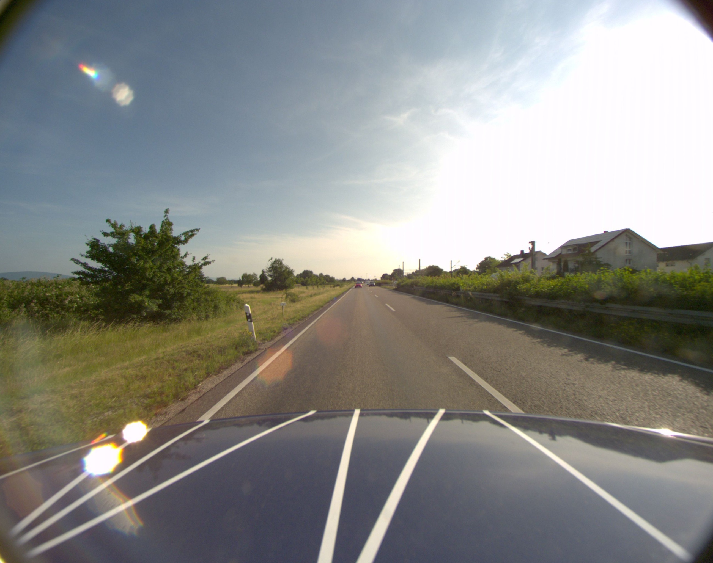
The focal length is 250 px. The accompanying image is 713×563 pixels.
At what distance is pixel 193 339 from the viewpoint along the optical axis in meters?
10.7

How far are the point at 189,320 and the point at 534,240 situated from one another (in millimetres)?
39160

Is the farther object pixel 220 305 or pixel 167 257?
pixel 220 305

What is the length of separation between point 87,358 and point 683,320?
641 inches

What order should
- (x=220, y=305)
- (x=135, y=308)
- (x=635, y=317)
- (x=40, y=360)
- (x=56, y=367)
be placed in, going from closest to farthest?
(x=635, y=317)
(x=56, y=367)
(x=40, y=360)
(x=135, y=308)
(x=220, y=305)

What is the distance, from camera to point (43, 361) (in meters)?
7.73

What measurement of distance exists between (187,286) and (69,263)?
4.70 meters

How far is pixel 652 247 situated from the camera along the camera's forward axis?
43.6 metres

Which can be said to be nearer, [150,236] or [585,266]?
[150,236]

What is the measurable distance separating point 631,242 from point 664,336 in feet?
189

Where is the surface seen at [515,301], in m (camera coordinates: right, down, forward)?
(6.48, 0.70, 10.27)

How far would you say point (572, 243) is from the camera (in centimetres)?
5251

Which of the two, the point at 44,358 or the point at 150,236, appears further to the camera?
the point at 150,236

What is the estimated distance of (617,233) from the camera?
43707 millimetres

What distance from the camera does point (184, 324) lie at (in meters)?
14.1

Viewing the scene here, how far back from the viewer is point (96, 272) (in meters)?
12.2

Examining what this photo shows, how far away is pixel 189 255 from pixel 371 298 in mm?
14279

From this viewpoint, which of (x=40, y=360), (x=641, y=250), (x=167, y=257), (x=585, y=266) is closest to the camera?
(x=40, y=360)

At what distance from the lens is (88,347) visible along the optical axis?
29.8ft

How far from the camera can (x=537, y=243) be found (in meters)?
33.6

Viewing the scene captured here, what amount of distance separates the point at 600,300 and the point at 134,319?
58.9 ft

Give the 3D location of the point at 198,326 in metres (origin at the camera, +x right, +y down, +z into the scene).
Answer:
(-9.25, 2.44, 14.50)

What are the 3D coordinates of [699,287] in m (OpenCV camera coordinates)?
(7.61, 0.08, 5.58)
